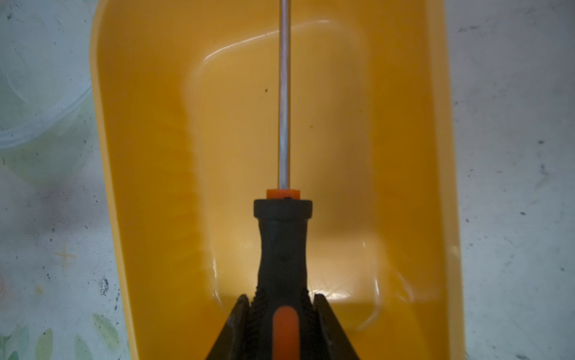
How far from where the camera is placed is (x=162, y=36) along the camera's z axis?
0.130m

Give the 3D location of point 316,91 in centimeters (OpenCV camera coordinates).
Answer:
(2.4, -6.4, 14.8)

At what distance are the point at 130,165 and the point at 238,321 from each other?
0.108 metres

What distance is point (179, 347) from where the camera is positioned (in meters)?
0.135

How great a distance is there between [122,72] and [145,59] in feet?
0.059

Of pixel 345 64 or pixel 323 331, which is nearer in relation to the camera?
pixel 323 331

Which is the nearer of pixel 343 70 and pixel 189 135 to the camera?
pixel 343 70

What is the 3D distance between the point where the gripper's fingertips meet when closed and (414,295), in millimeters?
71

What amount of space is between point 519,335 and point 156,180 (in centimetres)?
25.1

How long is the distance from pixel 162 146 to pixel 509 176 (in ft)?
0.740

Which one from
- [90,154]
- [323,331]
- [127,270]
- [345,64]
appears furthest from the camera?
[90,154]

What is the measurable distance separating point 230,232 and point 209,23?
0.142 metres

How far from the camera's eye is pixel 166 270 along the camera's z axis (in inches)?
5.47

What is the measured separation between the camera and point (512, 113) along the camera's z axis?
121 millimetres

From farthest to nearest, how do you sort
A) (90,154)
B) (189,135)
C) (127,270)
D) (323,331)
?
(90,154)
(189,135)
(127,270)
(323,331)

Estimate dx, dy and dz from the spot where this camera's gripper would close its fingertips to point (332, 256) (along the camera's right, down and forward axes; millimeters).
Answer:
(37, 1, 59)

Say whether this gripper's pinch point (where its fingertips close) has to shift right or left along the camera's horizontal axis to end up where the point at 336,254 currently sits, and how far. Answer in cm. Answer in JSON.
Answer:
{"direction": "right", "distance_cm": 4.0}

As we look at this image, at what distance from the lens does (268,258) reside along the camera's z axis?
87mm

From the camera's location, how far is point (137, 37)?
0.394 feet

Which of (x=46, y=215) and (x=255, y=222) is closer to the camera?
(x=255, y=222)

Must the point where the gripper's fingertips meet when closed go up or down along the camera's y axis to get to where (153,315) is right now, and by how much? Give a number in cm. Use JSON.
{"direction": "down", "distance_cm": 2.6}

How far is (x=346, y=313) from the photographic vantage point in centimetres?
15.2

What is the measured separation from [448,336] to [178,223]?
16.4cm

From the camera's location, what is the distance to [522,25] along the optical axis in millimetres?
119

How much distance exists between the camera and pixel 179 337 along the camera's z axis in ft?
0.453

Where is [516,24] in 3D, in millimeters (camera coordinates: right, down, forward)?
(139, -89, 120)

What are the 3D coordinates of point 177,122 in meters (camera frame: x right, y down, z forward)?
(-0.082, -0.045, 0.155)
